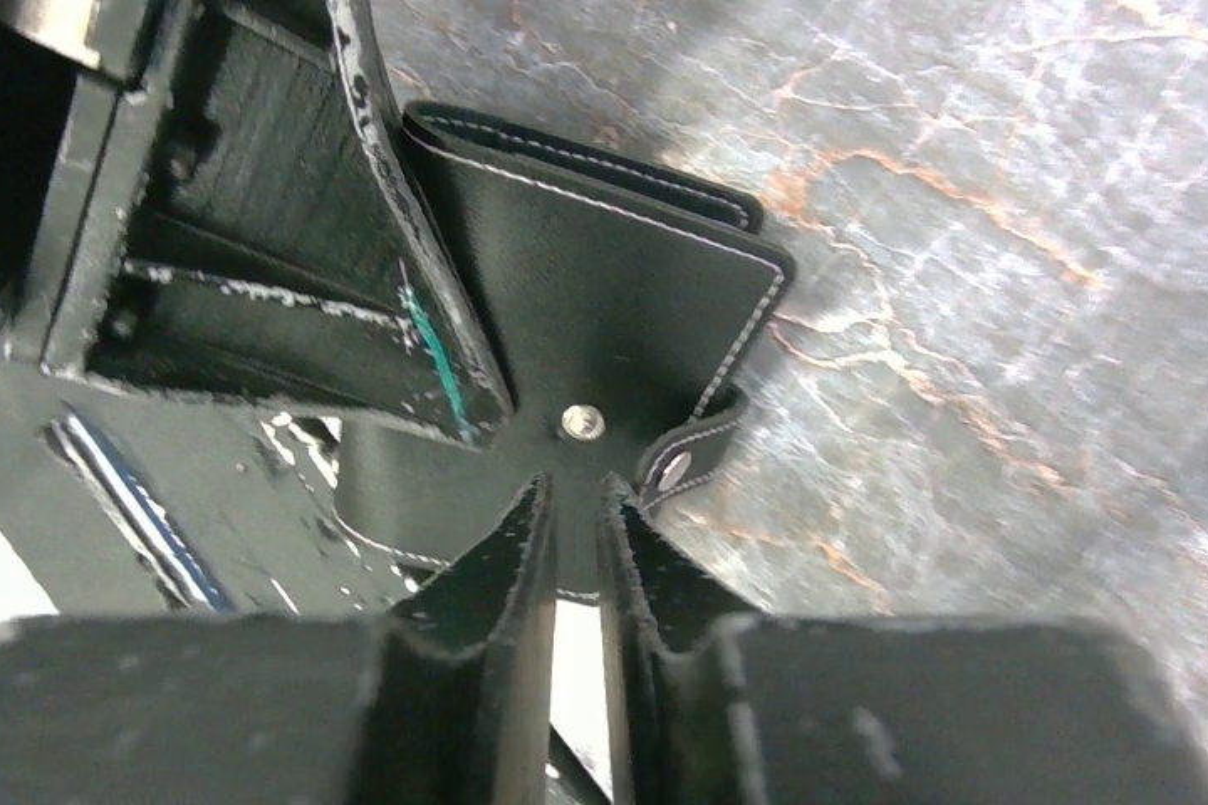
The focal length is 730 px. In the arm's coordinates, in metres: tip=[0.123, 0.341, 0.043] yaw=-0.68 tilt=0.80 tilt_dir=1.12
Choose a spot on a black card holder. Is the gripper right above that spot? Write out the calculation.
Black card holder: pixel (624, 277)
Where the gripper would land: (591, 471)
Offset right in the picture ≈ 0.011 m
Offset up in the picture ≈ 0.042 m
Picture right, in the arm's axes = (cos(yaw), sin(yaw)) = (cos(-0.68), sin(-0.68)) = (0.778, -0.629)
Picture up, in the arm's axes = (-sin(yaw), cos(yaw)) = (0.629, 0.778)
Move = offset right × picture right + offset up × picture up = 0.011 × (0.778, -0.629) + 0.042 × (0.629, 0.778) = (0.035, 0.026) m
Goal = tip + move = (0.123, 0.341) + (0.035, 0.026) = (0.158, 0.367) m
Distance to move = √(0.035² + 0.026²) = 0.044 m
Lined up (within 0.02 m)? 0.044 ≥ 0.02, so no
